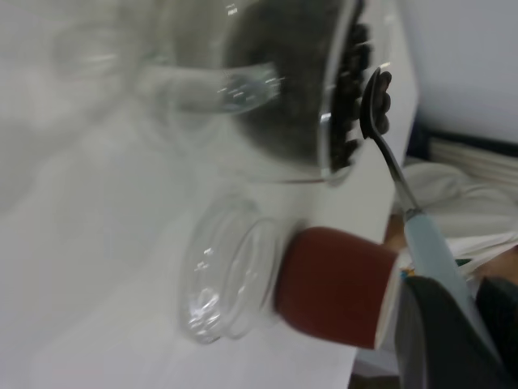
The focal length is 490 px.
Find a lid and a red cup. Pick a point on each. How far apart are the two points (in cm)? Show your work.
Lid: at (231, 261), depth ≈ 31.5 cm
Red cup: at (338, 281), depth ≈ 38.4 cm
Difference across the image ≈ 8.2 cm
Depth difference = 38.4 − 31.5 = 6.9 cm
Total distance = √(difference across the image² + depth difference²) = √(8.2² + 6.9²) = 10.7 cm
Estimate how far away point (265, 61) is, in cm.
17.2
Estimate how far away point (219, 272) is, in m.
0.302
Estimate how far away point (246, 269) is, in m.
0.341
